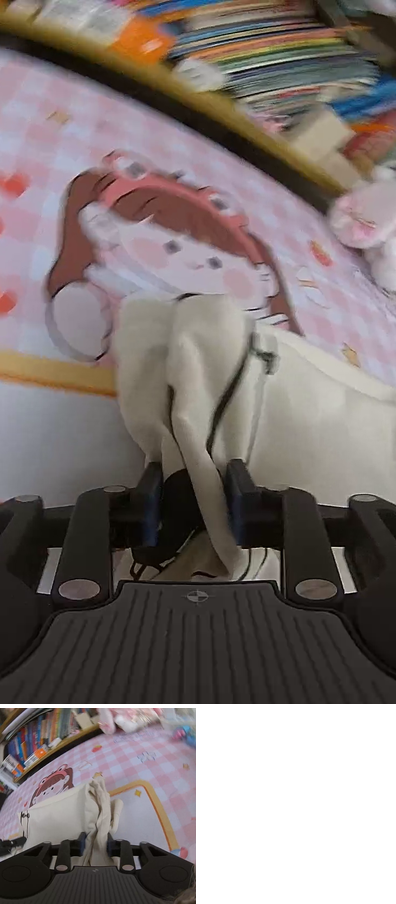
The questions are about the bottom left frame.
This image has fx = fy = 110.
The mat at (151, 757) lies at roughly 21.5 centimeters from the camera.
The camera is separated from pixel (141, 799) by 18.0 centimeters.
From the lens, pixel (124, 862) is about 6.2 centimeters away.
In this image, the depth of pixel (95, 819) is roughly 14.4 centimeters.
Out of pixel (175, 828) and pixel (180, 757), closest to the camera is pixel (175, 828).
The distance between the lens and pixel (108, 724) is 30.0 centimeters.
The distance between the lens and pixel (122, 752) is 26.5 centimeters.
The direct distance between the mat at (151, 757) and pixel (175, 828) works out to 16.2 centimeters.
